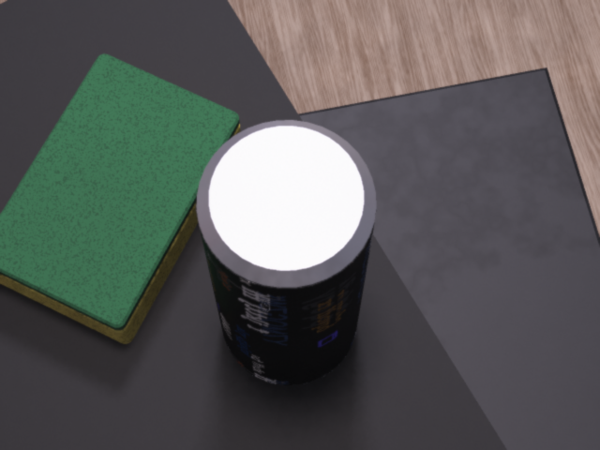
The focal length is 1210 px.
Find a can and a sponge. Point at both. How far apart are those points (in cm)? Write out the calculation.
Can: pixel (287, 247), depth: about 34.8 cm
Sponge: pixel (112, 197), depth: about 46.9 cm
Gap in the image plane: about 7.1 cm
Depth gap = 46.9 - 34.8 = 12.1 cm
Straight-line distance = sqrt(gap in the image plane^2 + depth gap^2) = sqrt(7.1^2 + 12.1^2) = 14.0 cm
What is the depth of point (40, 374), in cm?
47.1
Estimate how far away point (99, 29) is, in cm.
52.4
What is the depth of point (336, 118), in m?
0.510
